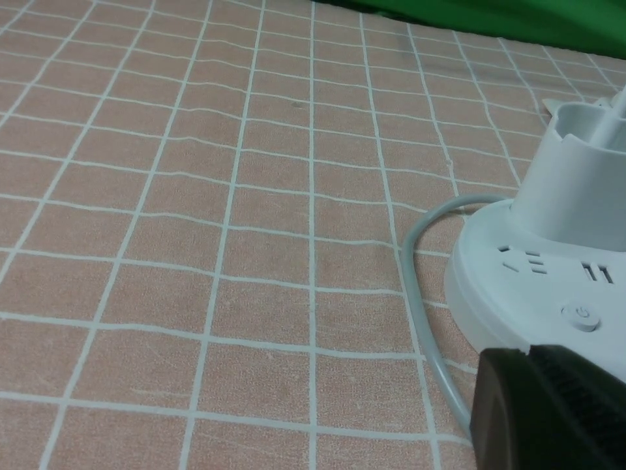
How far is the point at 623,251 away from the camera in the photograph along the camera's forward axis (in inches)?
12.33

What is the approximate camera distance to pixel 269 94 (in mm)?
453

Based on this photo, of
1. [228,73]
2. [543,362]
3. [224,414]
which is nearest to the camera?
[543,362]

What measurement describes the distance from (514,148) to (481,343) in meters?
0.218

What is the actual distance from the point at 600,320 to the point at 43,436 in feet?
0.781

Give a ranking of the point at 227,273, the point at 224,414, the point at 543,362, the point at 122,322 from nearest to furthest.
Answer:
the point at 543,362
the point at 224,414
the point at 122,322
the point at 227,273

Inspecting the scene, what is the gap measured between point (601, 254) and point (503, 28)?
15.20 inches

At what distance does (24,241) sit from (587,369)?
269mm

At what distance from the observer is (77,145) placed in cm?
36.2

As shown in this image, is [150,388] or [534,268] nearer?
[150,388]

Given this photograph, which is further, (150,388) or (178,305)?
(178,305)

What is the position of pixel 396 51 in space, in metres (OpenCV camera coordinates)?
(0.078, -0.172, 0.558)

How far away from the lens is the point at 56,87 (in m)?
0.410

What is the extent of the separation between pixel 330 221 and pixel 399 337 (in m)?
0.090

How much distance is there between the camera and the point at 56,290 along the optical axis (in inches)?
10.69

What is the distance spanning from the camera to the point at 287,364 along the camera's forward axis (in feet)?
0.855

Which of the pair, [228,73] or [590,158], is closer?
[590,158]

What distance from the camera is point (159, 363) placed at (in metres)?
0.251

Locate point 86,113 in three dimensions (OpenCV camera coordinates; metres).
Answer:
(-0.151, -0.081, 0.391)

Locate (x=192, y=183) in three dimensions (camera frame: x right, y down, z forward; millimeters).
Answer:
(-72, -31, 351)

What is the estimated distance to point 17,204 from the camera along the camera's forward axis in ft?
1.028

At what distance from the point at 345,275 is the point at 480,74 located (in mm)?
319

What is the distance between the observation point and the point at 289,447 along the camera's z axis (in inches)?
9.05
